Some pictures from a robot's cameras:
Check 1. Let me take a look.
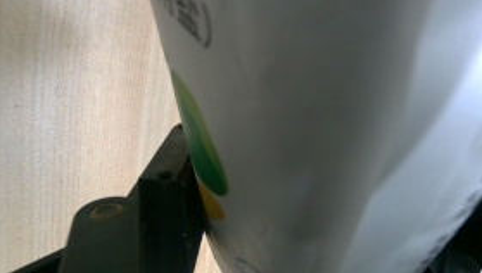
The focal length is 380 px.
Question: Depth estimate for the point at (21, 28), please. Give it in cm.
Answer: 14.3

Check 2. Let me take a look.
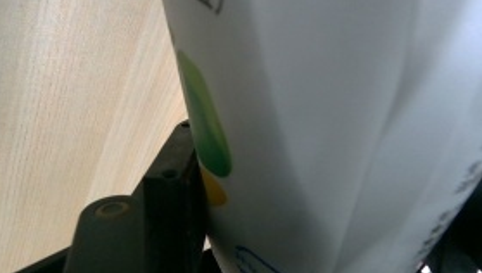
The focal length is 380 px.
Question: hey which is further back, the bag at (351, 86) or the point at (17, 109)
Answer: point at (17, 109)

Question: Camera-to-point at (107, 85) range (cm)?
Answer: 21.3

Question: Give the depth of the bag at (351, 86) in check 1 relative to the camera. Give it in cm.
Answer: 4.3

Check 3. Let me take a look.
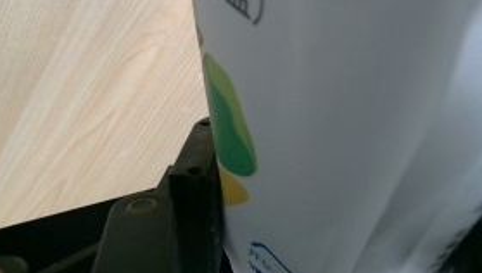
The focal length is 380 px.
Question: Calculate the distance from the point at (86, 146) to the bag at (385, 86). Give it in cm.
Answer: 29.0

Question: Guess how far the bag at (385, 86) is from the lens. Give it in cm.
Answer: 4.5

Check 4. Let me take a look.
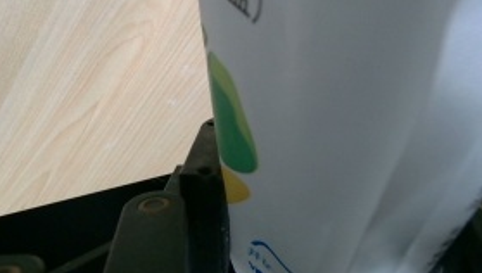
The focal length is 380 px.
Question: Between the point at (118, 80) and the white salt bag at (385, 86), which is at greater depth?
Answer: point at (118, 80)

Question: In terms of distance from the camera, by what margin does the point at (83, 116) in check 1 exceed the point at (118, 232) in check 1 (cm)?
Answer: 10.9

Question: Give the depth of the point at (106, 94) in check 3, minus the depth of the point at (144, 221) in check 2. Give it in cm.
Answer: 20.4

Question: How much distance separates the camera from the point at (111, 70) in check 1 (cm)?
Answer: 17.7

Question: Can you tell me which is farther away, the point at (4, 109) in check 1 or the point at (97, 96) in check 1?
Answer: point at (97, 96) in check 1

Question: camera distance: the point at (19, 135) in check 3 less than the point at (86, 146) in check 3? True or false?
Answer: True.

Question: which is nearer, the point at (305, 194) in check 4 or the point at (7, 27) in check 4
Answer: point at (305, 194) in check 4

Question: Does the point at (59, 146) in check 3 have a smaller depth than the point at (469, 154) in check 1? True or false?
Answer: False.

